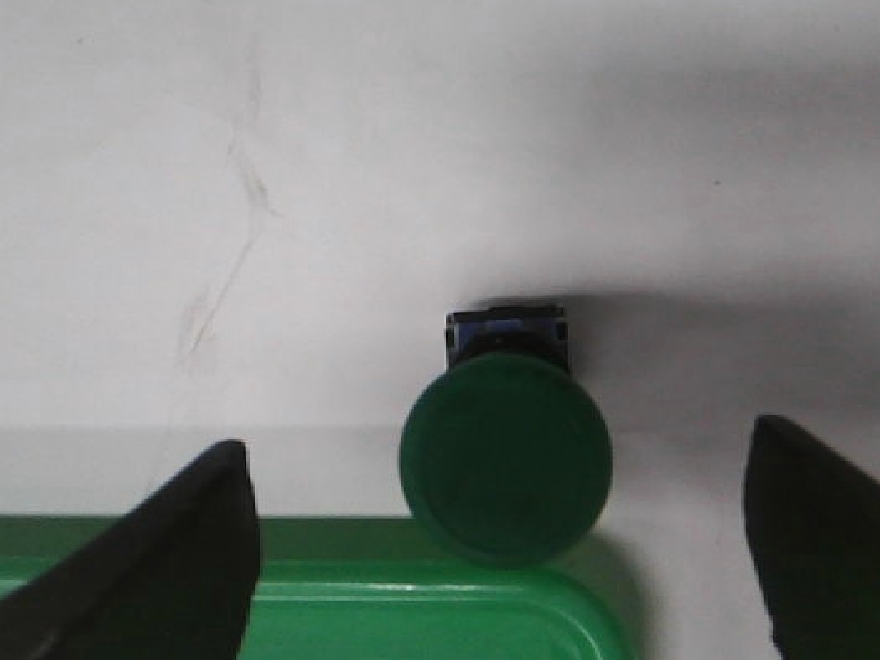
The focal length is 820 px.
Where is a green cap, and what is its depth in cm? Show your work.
Location: (507, 456)
Endpoints: (399, 458), (612, 458)
Size in pixels = 612 − 399 = 213 px
True size ≈ 3.8 cm
Distance from the camera = focal length × true size / size in pixels = 820 × 3.8 / 213 = 14.6 cm
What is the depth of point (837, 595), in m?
0.089
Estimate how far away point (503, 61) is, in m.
0.219
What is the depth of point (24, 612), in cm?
7.4
